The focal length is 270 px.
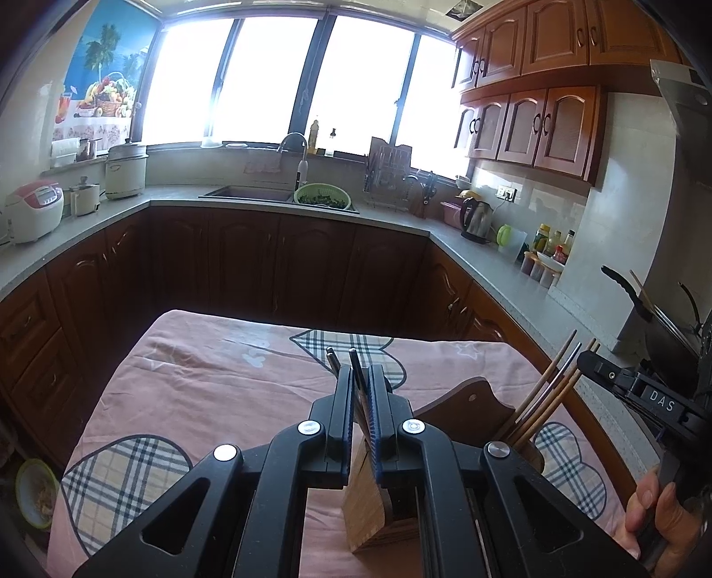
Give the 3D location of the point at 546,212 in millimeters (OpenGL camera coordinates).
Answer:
(1039, 517, -1226)

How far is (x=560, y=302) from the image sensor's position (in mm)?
897

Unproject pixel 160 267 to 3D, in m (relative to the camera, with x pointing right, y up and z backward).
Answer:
(-1.119, 0.214, -1.280)

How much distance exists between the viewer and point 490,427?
21.9cm

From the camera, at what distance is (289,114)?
1.462m

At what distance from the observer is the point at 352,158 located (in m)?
1.637

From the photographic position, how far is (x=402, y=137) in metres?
1.659

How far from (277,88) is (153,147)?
1.008 m

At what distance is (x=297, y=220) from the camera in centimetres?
125.8

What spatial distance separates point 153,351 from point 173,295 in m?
1.252

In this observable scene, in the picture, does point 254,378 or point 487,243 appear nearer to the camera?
point 254,378

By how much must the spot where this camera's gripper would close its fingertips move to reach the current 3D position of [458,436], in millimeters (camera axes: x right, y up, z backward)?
(87, -79, -83)

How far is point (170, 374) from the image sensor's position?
0.345 metres

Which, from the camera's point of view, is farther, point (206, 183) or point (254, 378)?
point (206, 183)

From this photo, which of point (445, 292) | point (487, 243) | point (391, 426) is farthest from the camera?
point (487, 243)

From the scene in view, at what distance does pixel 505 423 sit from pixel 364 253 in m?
1.208

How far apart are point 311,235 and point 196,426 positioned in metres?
1.125

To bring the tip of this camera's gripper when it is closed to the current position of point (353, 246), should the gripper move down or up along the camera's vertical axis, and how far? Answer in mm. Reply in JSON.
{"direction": "up", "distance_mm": 322}

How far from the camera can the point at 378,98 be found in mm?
1468

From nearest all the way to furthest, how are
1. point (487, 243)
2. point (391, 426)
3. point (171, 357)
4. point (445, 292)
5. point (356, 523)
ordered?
point (391, 426), point (356, 523), point (171, 357), point (445, 292), point (487, 243)

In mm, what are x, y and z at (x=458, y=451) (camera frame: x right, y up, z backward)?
(30, -43, -71)

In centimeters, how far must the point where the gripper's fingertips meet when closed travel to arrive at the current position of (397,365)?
36.4

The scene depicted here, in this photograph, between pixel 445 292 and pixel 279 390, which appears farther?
pixel 445 292

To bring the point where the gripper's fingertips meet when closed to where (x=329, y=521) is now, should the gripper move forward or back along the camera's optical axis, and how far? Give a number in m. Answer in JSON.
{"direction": "forward", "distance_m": 0.099}

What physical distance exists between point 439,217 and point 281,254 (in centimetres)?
112.3

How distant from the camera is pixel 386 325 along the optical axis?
1589 millimetres

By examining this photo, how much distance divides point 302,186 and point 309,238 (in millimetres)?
483
